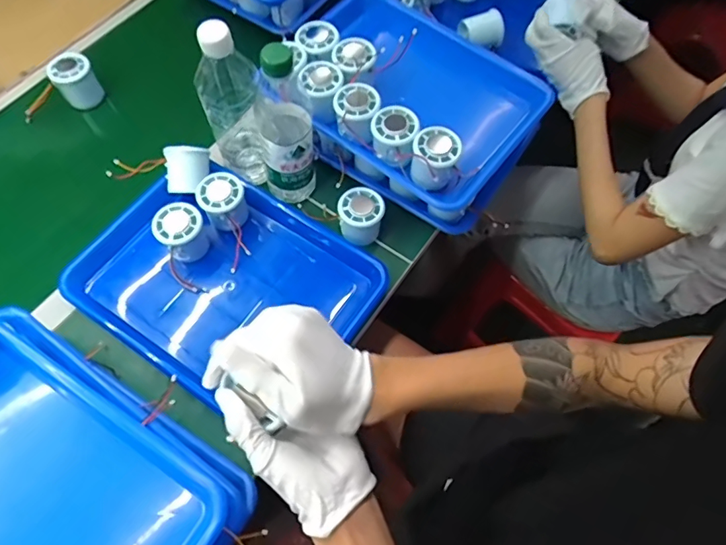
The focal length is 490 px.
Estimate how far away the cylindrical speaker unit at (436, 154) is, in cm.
57.5
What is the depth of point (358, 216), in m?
0.598
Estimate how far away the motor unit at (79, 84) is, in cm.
72.7
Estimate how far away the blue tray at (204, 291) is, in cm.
60.6
